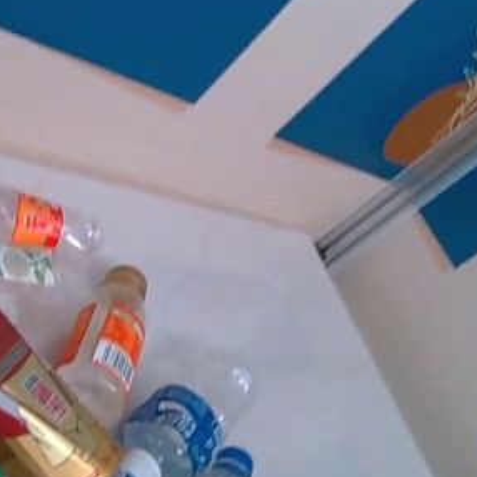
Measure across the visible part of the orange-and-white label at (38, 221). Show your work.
Physical size ≈ 4.0 cm
Opposite edges: (15, 218), (63, 226)
Apparent size = √((63 - 15)² + (226 - 218)²) = 49 px
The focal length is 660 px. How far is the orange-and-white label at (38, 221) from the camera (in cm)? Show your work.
Distance = focal length × physical size / apparent size = 660 × 4.0 / 49 = 53.9 cm
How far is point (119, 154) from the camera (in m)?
0.70
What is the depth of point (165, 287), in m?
0.66
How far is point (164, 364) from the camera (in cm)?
59.2
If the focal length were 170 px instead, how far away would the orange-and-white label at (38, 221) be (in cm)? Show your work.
Distance = focal length × physical size / apparent size = 170 × 4.0 / 49 = 13.9 cm
